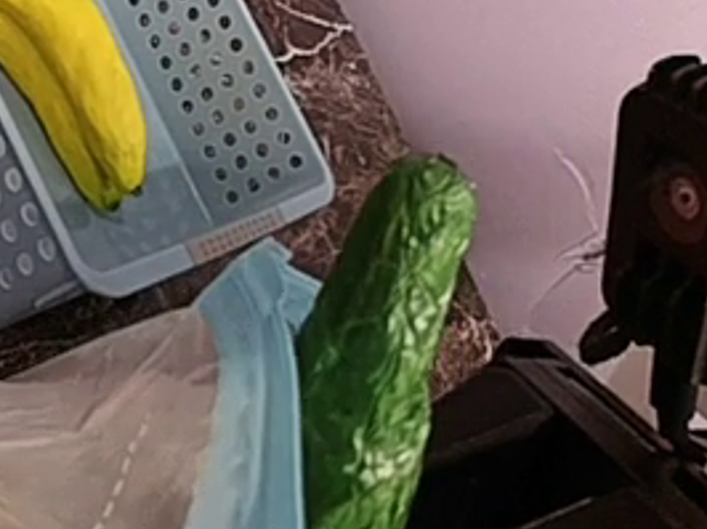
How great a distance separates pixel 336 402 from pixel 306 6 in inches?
26.79

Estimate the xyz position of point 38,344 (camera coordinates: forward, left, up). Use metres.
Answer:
(0.396, 0.143, -0.036)

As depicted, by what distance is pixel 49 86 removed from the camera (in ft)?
1.379

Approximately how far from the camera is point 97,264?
0.441 meters

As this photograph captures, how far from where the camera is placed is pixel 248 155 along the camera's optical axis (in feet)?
1.694

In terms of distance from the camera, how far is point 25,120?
0.437m

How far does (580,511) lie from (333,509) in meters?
0.053

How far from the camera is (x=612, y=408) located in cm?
19.9

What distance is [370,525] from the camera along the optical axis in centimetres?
13.2

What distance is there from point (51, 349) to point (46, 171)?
0.095 meters

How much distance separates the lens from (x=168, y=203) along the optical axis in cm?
50.7

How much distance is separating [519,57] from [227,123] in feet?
1.302

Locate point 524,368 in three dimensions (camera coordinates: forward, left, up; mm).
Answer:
(200, -38, -23)

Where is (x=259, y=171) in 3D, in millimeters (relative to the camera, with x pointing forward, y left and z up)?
(517, 54, 53)

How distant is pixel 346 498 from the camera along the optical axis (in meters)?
0.129

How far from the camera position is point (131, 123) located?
41.7 cm

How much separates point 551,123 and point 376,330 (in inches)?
28.72
